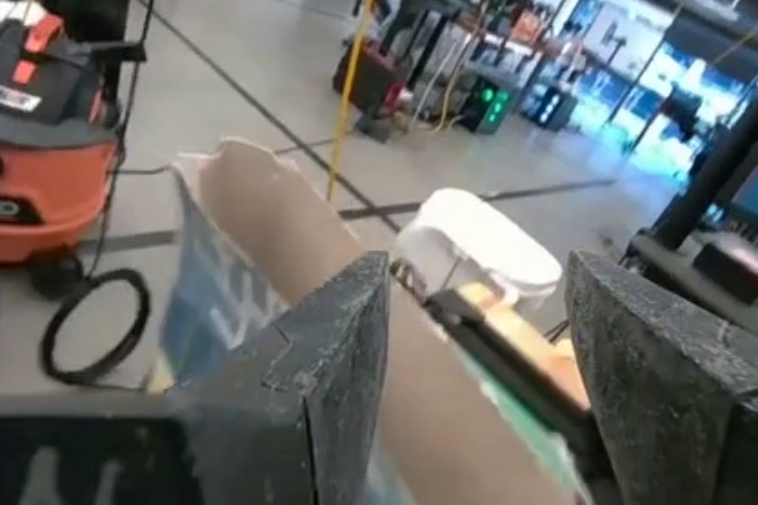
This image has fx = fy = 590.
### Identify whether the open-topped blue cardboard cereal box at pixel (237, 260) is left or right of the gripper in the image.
Left.

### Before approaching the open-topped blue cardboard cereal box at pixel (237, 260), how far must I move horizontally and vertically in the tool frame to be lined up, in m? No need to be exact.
Left: 0.09 m and down: 0.05 m.

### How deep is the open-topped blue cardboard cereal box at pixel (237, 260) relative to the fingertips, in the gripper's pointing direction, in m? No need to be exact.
About 0.11 m.

